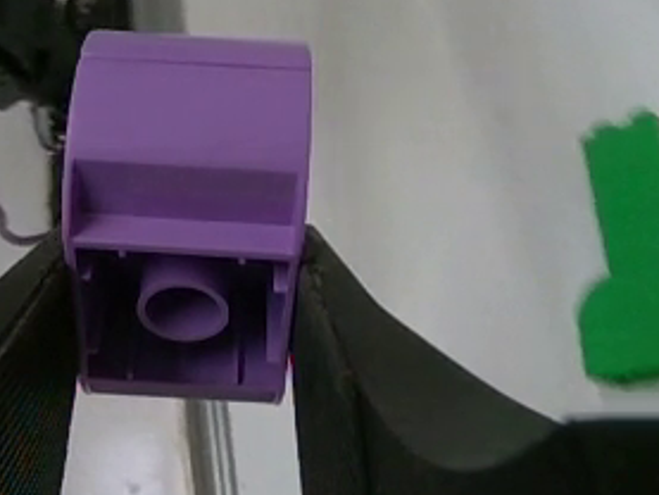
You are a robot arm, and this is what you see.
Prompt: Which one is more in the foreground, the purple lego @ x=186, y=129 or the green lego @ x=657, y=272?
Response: the purple lego

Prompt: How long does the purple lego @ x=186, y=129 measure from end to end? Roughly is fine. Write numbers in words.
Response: two inches

